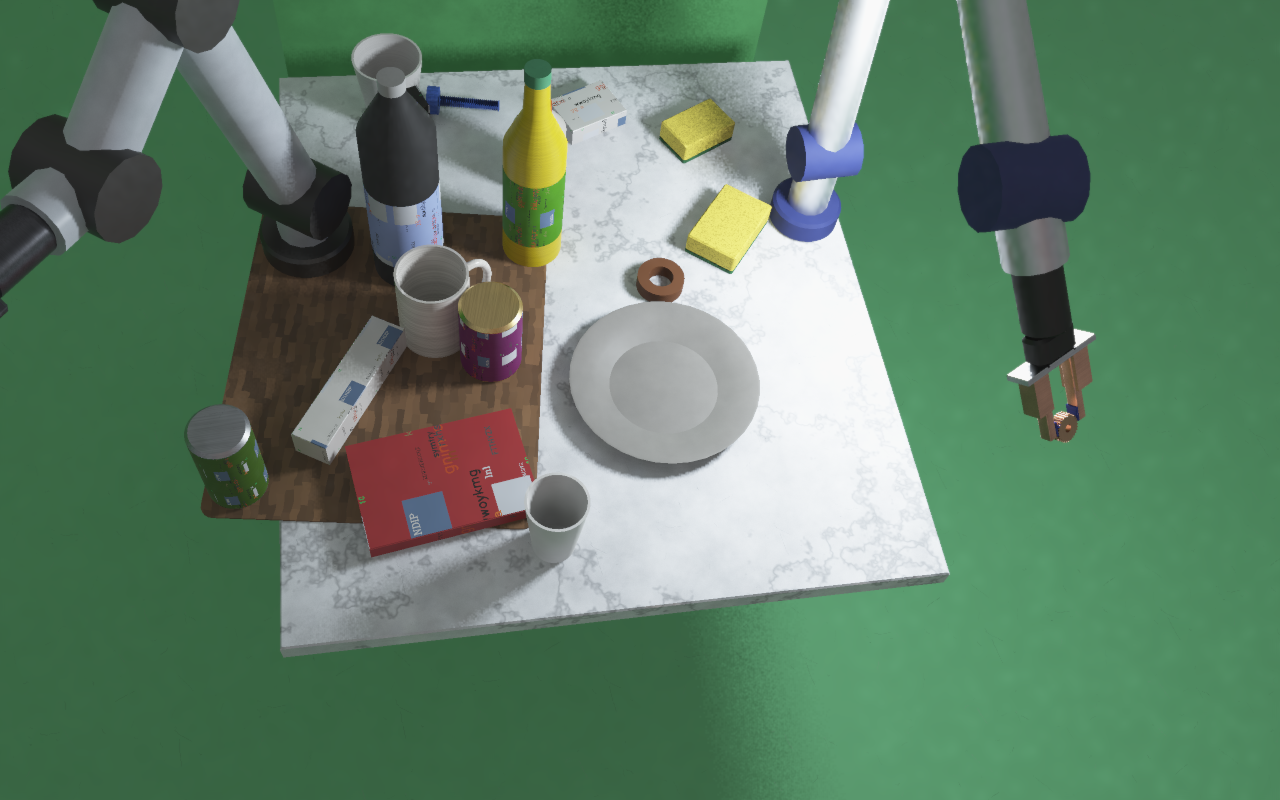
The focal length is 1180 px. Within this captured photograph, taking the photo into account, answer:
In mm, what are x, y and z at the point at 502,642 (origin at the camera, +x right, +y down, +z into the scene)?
(-236, 416, 2016)

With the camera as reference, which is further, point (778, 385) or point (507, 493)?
point (778, 385)

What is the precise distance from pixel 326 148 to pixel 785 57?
156.9cm

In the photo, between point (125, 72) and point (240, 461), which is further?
point (240, 461)

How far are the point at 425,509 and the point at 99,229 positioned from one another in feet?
1.460

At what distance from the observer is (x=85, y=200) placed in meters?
1.030

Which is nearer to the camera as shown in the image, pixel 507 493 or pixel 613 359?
pixel 507 493

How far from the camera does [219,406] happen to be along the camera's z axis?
1.226m

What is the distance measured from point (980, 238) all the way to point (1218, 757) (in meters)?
1.162

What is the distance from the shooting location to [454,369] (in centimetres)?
142.3

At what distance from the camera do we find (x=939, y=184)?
268.9 centimetres

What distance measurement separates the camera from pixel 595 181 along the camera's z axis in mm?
1608

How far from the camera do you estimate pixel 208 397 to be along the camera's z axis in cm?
220.9

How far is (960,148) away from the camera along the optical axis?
2757 millimetres

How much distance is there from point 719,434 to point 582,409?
0.166 meters

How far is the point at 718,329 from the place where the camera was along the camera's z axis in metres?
1.475

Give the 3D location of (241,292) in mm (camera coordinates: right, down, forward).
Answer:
(-793, -214, 2340)
